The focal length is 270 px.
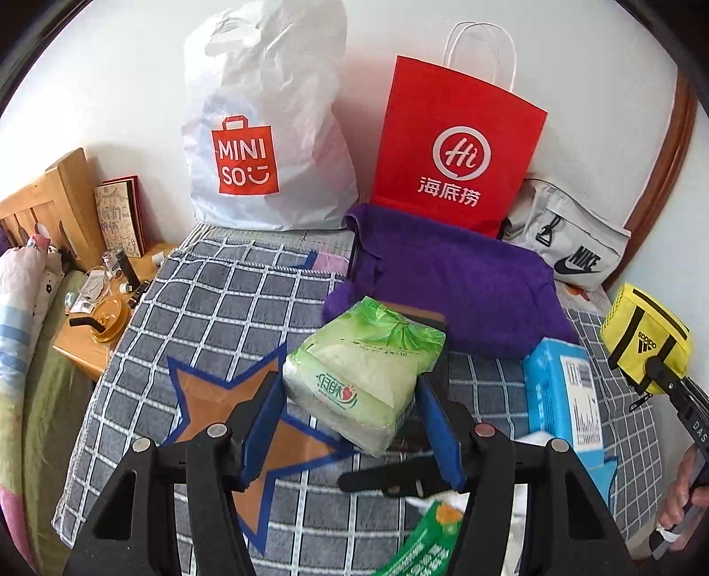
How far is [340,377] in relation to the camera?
0.355 feet

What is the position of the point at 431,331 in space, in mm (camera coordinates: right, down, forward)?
(43, 12, 138)

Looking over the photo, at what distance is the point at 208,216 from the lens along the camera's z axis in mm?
363

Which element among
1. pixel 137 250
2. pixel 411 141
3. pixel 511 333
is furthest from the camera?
pixel 137 250

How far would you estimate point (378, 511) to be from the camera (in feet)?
0.60

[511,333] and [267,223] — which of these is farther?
[267,223]

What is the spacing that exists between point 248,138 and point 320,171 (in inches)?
3.74

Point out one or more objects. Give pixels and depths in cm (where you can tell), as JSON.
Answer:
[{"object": "red paper bag", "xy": [457, 146], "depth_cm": 30.6}, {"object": "cluttered wooden nightstand", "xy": [89, 337]}, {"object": "checked blanket", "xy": [200, 310], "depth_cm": 28.2}, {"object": "purple fluffy bag", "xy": [452, 284], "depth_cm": 35.8}, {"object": "green tissue pack", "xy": [364, 372], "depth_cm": 11.1}, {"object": "white Miniso plastic bag", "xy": [266, 133], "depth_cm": 23.7}]

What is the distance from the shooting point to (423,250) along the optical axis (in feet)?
1.29

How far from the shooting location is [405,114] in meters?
0.28

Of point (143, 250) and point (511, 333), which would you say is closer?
point (511, 333)

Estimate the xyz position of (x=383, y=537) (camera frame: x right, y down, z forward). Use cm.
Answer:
(2.8, 19.1, 16.6)

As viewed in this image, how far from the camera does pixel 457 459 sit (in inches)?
2.49

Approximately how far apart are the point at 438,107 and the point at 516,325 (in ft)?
1.02

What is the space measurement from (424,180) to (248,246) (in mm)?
267

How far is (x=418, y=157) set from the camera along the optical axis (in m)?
0.33

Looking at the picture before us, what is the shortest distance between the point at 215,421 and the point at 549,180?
567 millimetres

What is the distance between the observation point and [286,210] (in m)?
0.33
